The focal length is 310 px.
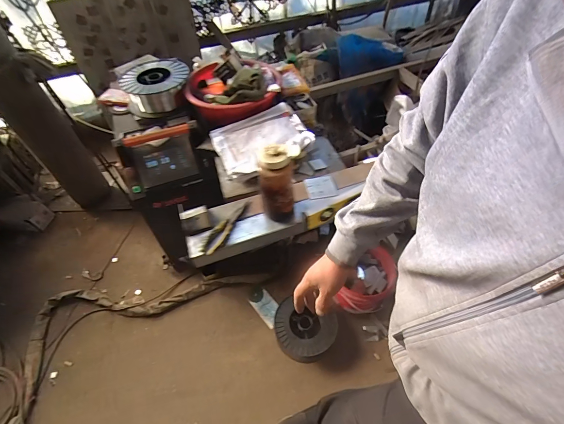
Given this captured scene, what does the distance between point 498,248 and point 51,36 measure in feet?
7.574

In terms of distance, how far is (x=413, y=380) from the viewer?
45.6cm

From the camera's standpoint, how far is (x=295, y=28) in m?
2.212

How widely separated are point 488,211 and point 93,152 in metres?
2.131

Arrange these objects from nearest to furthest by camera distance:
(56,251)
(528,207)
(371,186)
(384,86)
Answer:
1. (528,207)
2. (371,186)
3. (56,251)
4. (384,86)

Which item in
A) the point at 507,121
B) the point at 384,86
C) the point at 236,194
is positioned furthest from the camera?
the point at 384,86

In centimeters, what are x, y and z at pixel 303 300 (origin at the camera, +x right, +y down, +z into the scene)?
(4.3, 17.9, 61.8)

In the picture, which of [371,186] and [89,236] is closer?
[371,186]

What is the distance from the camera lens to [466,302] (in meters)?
0.290

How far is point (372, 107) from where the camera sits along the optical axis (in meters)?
2.057

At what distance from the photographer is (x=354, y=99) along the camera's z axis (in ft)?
6.338

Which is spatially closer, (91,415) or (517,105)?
(517,105)

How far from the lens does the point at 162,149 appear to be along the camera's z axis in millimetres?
1136

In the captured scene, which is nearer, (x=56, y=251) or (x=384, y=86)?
(x=56, y=251)

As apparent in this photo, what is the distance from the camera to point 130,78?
1185mm

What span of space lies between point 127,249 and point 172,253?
0.340 metres

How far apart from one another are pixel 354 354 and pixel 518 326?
117.6cm

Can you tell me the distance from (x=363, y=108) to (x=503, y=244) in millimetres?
1965

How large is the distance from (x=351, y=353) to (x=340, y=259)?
0.919 metres

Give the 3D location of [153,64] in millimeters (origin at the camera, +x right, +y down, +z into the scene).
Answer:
(-537, -614, 1277)

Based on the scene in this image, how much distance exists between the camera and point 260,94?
1.125m

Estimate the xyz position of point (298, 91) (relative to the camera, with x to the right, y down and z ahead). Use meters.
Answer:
(0.068, -0.493, 1.249)

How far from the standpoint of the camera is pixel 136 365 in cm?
130.1
